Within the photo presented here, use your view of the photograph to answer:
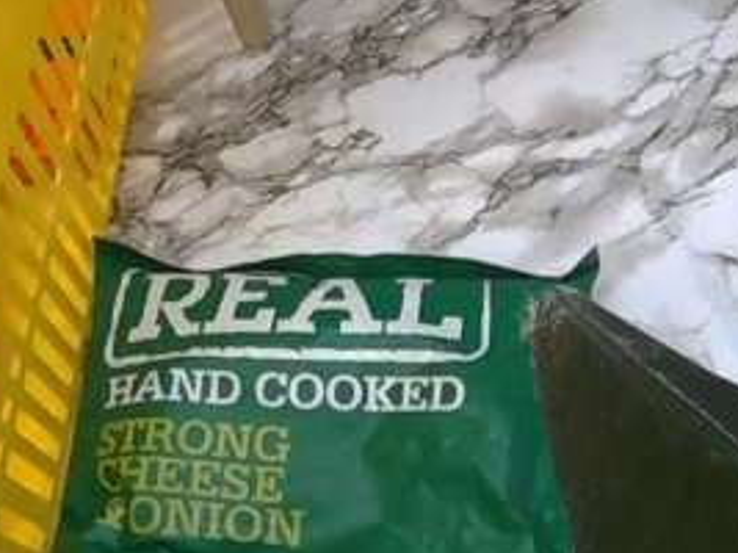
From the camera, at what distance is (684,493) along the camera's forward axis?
0.338ft

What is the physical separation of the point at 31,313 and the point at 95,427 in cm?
4.5

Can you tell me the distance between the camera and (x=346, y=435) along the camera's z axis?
13.98 inches

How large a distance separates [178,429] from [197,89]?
18.2 cm

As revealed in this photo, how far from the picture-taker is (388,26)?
47.7cm

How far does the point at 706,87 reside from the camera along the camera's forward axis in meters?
0.44

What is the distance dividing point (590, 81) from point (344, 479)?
19.9 cm

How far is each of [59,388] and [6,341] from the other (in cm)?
4.4

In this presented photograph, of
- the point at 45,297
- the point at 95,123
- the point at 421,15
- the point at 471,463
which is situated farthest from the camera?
the point at 421,15

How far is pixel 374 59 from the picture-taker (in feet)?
1.54

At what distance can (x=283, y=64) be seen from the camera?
477 millimetres

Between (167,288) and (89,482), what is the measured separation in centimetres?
7.3

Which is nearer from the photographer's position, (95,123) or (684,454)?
(684,454)

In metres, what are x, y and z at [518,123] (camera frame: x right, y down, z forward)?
(0.060, -0.063, 0.444)

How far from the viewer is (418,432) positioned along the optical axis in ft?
1.14

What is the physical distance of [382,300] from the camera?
371mm

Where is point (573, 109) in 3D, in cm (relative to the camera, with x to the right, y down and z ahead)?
(8.2, -6.8, 44.2)

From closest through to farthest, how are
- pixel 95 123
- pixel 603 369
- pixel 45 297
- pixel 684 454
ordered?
pixel 684 454, pixel 603 369, pixel 45 297, pixel 95 123

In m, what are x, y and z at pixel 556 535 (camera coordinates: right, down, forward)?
(0.054, 0.075, 0.331)

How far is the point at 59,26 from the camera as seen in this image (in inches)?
14.89

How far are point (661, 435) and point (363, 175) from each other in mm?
344

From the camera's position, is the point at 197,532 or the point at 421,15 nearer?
the point at 197,532
